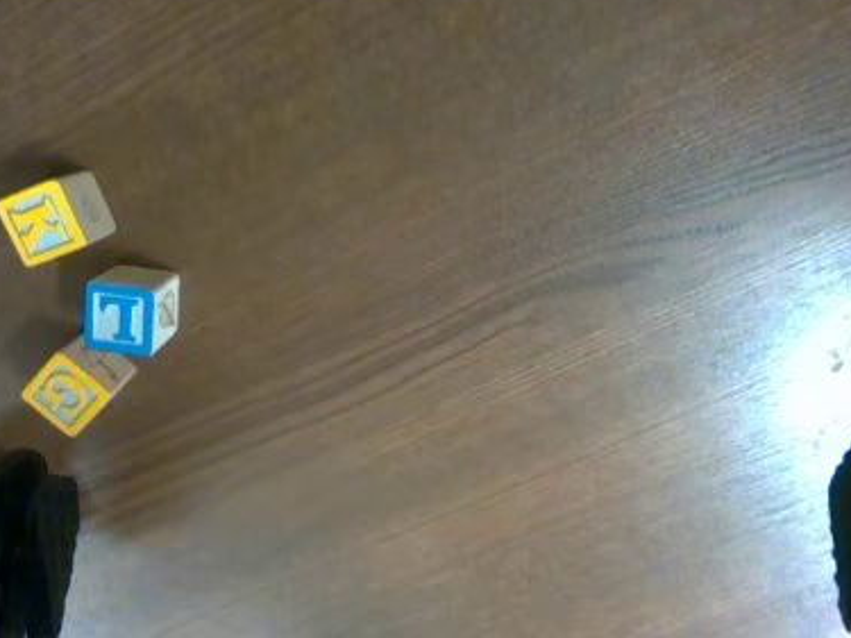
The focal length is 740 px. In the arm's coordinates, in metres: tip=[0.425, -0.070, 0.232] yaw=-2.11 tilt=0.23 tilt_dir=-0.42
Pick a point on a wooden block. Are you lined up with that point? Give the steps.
Wooden block: pixel (55, 216)
Going straight down, the gripper lands at: (434, 201)
Error right in the image: about -0.158 m
Error up in the image: about -0.003 m
Image right, in the arm's axes = (cos(yaw), sin(yaw)) = (cos(-2.11), sin(-2.11)) = (-0.513, -0.858)
Image up, in the arm's axes = (-sin(yaw), cos(yaw)) = (0.858, -0.513)
Move = error right * image right + error up * image up = -0.158 * (-0.513, -0.858) + (-0.003) * (0.858, -0.513) = (0.078, 0.137) m
Target = tip + move = (0.425, -0.070) + (0.078, 0.137) = (0.503, 0.067) m
Distance to move = sqrt(0.078^2 + 0.137^2) = 0.158 m
Lined up (within 0.02 m)? 0.158 >= 0.02, so no
